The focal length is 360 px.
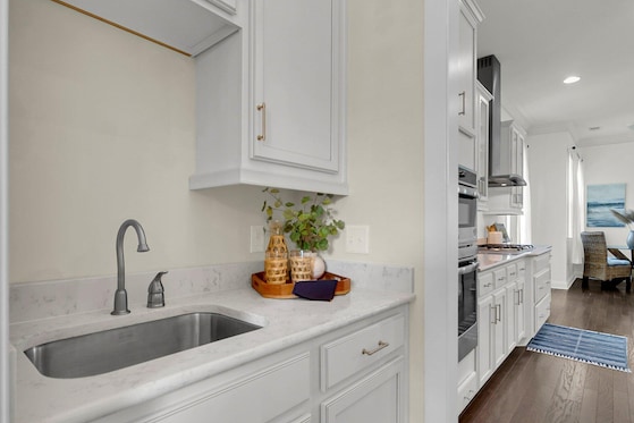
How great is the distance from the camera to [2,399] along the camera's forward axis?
39cm

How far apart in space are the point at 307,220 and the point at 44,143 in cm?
99

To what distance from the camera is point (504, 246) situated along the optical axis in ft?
13.3

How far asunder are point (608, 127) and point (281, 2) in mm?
7755

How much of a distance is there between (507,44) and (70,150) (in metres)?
3.92

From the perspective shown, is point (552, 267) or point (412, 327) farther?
point (552, 267)

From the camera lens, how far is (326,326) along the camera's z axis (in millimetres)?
1053

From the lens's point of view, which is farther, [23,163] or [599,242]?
[599,242]

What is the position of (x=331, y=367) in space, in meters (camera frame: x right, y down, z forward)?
(0.04, 0.48, 1.09)

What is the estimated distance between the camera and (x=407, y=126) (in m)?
1.51

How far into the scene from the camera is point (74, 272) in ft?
3.61

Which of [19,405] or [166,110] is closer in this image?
[19,405]

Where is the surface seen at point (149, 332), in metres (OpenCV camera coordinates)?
(-0.55, 0.40, 1.15)

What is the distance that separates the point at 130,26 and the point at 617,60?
4.93m

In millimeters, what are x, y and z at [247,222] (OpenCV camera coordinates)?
(-321, 54, 1645)

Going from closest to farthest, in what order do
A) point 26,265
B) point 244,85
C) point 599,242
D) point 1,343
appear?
point 1,343 → point 26,265 → point 244,85 → point 599,242

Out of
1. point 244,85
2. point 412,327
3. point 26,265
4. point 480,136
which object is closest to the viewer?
point 26,265

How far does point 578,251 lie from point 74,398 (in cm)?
896

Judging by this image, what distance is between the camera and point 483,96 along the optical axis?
10.4 feet

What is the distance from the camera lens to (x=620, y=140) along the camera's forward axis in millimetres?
7474

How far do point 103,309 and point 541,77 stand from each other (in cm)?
515

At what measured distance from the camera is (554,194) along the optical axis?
6427 millimetres

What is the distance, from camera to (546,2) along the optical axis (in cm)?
297
